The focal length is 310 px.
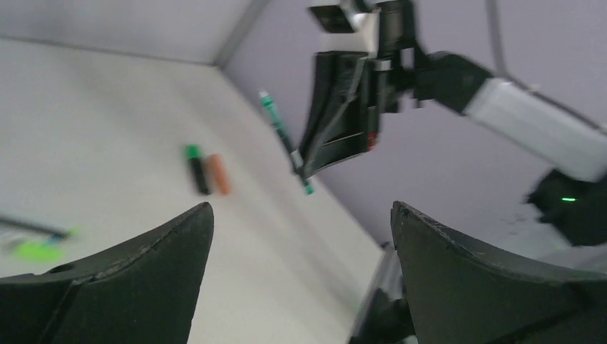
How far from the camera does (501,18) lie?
65.3 centimetres

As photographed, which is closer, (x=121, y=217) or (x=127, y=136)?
(x=121, y=217)

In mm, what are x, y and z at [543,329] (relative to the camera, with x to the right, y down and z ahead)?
(44, 29, 56)

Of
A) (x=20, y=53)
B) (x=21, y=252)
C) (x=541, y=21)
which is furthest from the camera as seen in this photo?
(x=541, y=21)

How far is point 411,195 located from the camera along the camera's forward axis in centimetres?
80.5

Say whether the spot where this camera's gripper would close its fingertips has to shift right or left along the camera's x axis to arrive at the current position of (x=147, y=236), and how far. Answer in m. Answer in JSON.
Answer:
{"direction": "left", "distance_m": 0.050}

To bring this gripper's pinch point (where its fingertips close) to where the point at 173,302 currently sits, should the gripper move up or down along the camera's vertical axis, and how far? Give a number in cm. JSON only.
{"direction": "down", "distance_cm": 2.6}

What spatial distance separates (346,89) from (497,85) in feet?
0.592

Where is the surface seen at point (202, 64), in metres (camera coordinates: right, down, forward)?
(-0.287, -0.304, 0.855)

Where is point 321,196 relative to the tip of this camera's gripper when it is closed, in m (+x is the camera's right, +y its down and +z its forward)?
(0.044, 0.042, 0.646)

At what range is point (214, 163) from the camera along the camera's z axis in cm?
56.2

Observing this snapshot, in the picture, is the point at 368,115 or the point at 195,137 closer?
the point at 368,115

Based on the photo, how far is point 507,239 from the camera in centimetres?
42.9

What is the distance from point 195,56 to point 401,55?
643 millimetres

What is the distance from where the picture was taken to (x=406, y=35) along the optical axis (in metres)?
0.347

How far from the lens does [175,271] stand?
10.4cm

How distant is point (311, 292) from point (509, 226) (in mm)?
326

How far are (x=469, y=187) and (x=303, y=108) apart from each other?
47.5 cm

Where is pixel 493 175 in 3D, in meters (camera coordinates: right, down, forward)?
(0.445, 0.005, 0.721)

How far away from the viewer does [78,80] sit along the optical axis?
0.508 metres

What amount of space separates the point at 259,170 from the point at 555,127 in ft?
1.686

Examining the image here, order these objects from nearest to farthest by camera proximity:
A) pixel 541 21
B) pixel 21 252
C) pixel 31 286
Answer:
pixel 31 286, pixel 21 252, pixel 541 21

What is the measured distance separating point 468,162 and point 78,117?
788 mm

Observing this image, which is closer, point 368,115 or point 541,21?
point 368,115

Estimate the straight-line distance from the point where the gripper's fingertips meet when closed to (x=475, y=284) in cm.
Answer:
8.7

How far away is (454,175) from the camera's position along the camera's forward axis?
755 millimetres

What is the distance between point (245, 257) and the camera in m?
0.486
